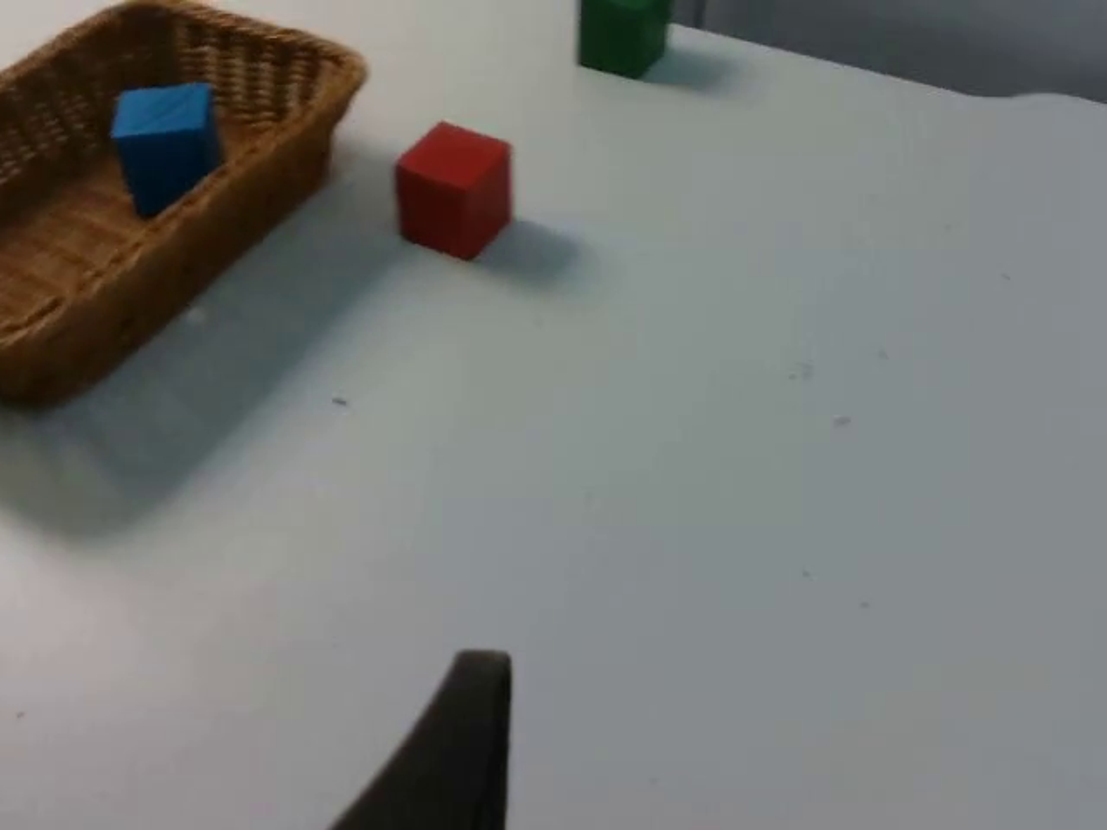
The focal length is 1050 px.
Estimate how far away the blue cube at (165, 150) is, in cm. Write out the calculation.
Real size ≈ 5.3 cm
Edges: (119, 156), (218, 144)
Size in pixels = sqrt((218 - 119)^2 + (156 - 144)^2) = 100 px
Depth = focal length * real size / size in pixels = 1050 * 5.3 / 100 = 55.6 cm
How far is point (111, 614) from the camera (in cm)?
45.2
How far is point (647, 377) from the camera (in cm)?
54.0
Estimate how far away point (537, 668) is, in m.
0.43
